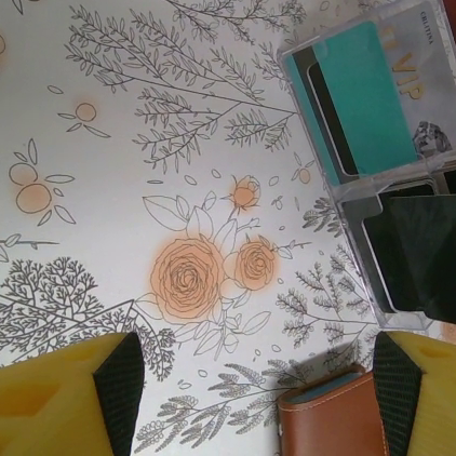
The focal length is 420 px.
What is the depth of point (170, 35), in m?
0.208
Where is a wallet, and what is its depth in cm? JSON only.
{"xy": [329, 417], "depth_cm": 22.8}
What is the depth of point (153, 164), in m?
0.197
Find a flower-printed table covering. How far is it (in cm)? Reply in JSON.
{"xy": [110, 172], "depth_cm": 18.4}
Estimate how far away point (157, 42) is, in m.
0.204
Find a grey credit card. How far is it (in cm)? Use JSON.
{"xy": [411, 37], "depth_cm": 23.6}
